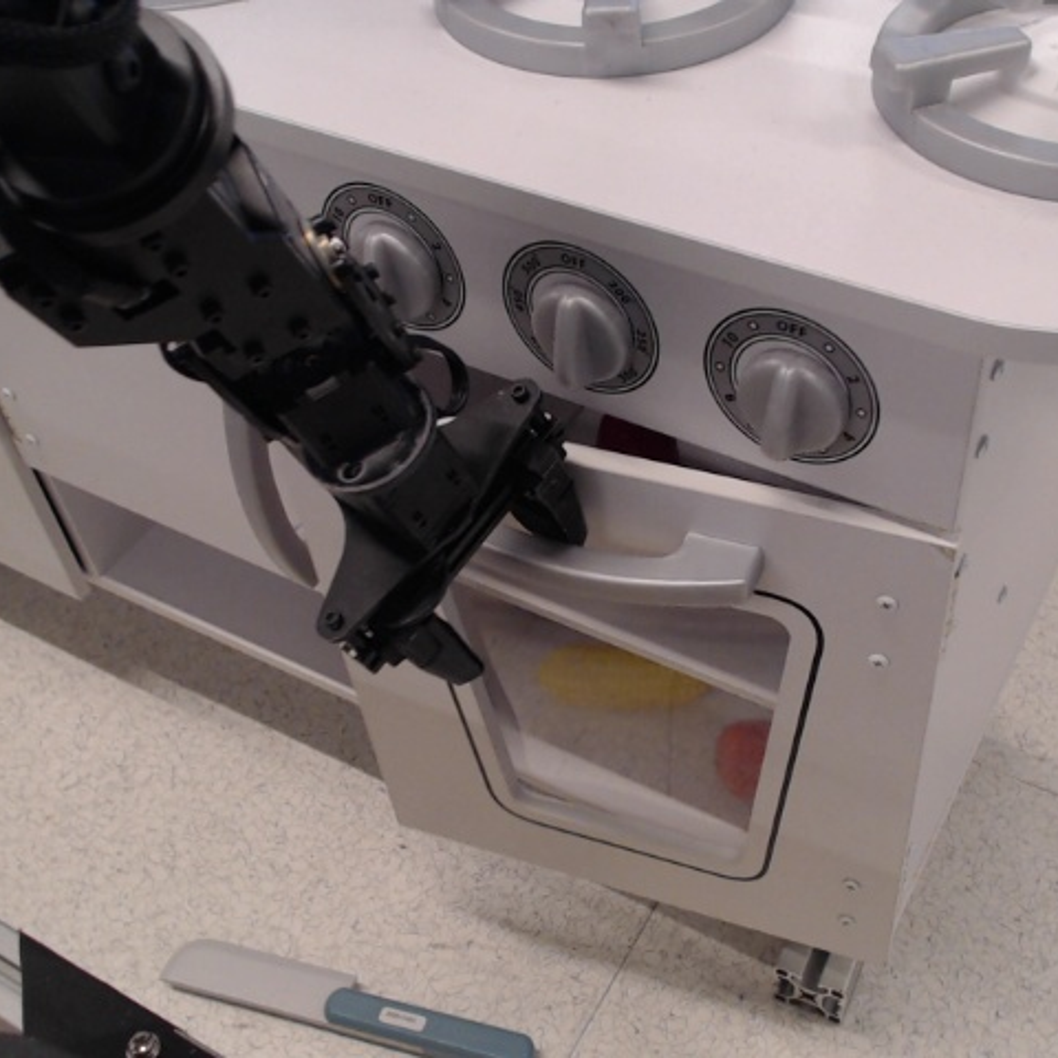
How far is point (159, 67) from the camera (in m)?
0.248
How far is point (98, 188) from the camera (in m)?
0.242
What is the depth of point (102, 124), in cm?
23.6
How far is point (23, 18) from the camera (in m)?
0.217
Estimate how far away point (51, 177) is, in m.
0.244
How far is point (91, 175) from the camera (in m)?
0.243
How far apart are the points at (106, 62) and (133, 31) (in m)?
0.011
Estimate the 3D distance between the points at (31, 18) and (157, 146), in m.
0.032
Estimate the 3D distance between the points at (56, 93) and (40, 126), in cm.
1.0
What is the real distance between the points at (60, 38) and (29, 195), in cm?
3.4
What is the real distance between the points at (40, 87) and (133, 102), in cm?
2.9
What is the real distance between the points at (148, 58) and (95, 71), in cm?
1.9
